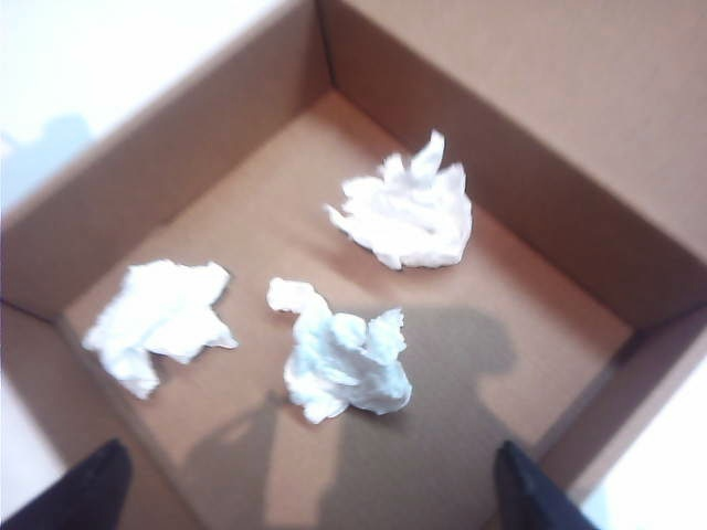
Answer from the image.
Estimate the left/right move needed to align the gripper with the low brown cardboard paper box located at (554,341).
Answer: 8.8 centimetres to the right
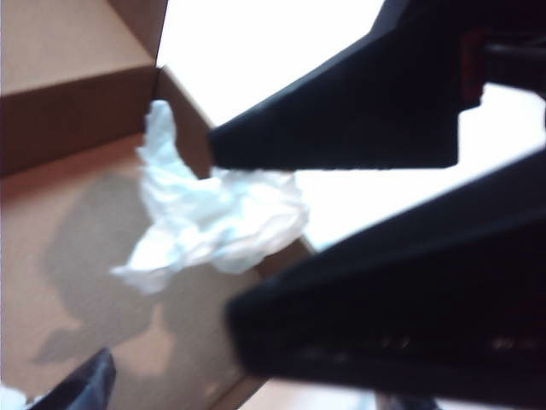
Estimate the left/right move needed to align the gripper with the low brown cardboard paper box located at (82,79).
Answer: 10.3 centimetres to the left
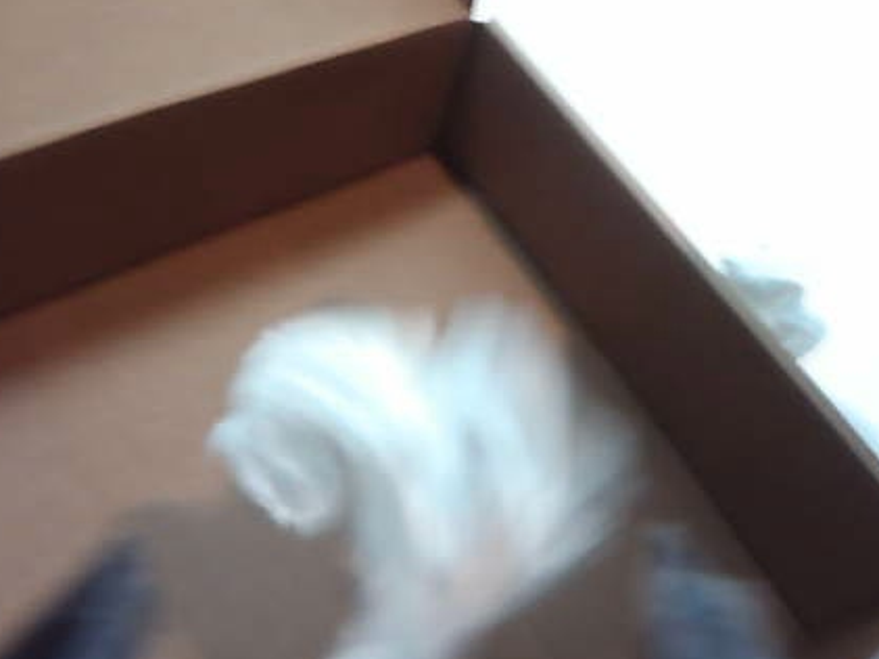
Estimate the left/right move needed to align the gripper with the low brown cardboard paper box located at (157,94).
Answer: 7.3 centimetres to the left
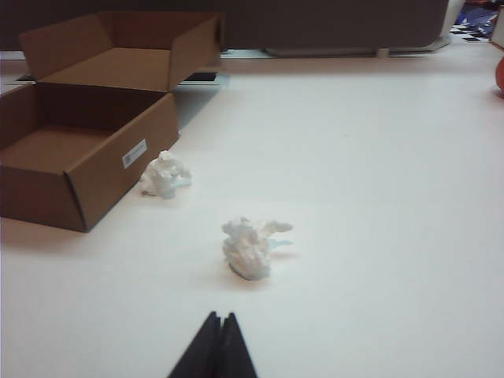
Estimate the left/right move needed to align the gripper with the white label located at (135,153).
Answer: 12.0 centimetres to the left
